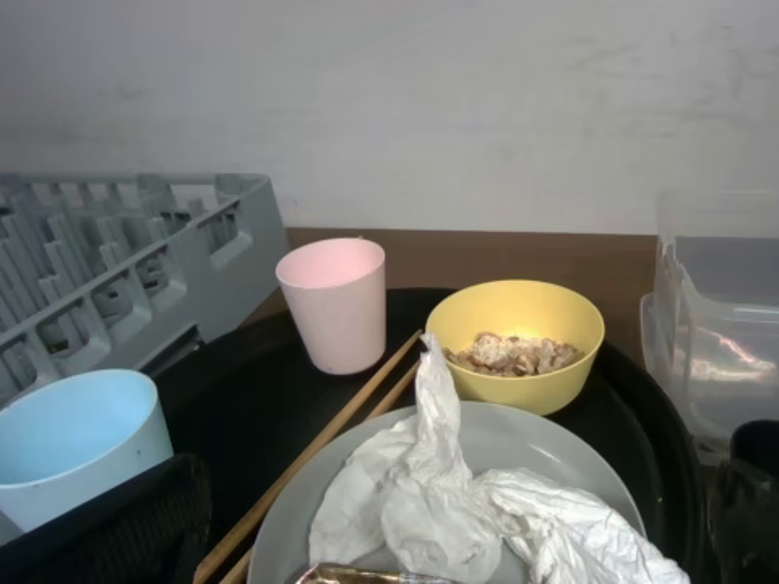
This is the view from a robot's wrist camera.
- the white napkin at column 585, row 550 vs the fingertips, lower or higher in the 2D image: Lower.
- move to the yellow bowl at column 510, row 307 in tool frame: 40 millimetres right, then 113 millimetres down, then 300 millimetres forward.
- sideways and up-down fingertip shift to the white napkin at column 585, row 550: 59 millimetres right, then 139 millimetres down.
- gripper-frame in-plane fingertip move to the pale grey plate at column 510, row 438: 32 millimetres right, then 146 millimetres down.
